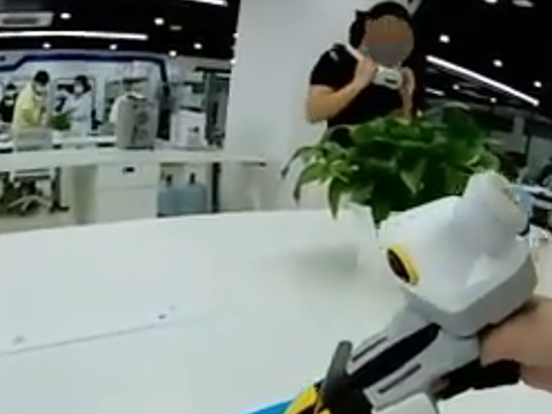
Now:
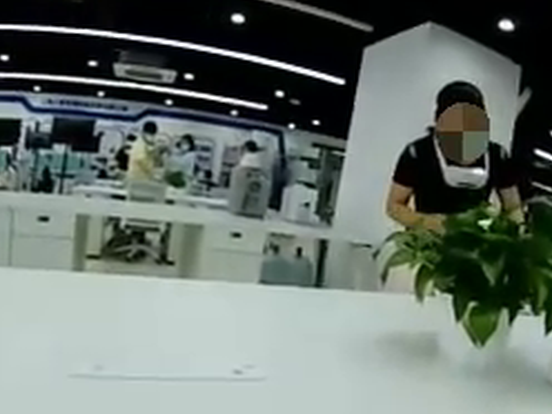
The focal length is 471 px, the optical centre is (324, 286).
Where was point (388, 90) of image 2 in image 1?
[278, 9]
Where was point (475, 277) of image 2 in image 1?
[394, 186]
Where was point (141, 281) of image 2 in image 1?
[42, 236]
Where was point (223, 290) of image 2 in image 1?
[130, 232]
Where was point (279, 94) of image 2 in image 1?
[159, 22]
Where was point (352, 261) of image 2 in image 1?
[247, 180]
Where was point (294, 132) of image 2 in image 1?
[176, 58]
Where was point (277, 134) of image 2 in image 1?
[158, 63]
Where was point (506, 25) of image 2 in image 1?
out of view
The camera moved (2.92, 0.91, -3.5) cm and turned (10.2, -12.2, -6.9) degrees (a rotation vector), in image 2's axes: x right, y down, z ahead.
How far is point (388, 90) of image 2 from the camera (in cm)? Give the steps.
In image 1: (278, 9)
Lens distortion: too large to triangulate
Depth by eye: about 322.7 cm
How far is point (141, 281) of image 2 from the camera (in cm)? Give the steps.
In image 1: (42, 236)
Lens distortion: too large to triangulate
Depth by eye: about 104.2 cm
